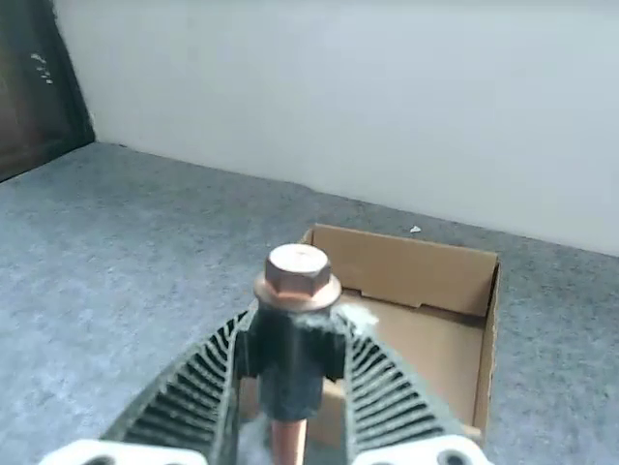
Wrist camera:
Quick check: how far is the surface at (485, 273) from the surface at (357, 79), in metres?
~0.237 m

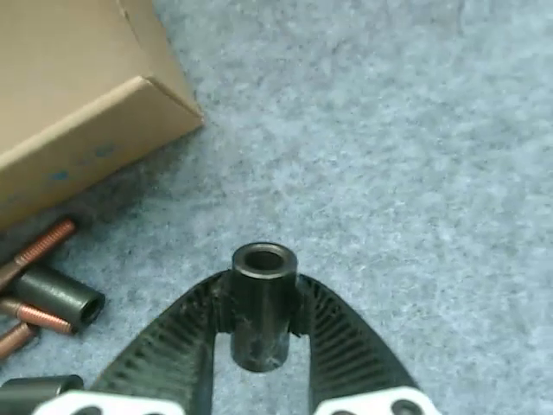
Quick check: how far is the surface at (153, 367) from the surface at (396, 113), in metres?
~0.136 m

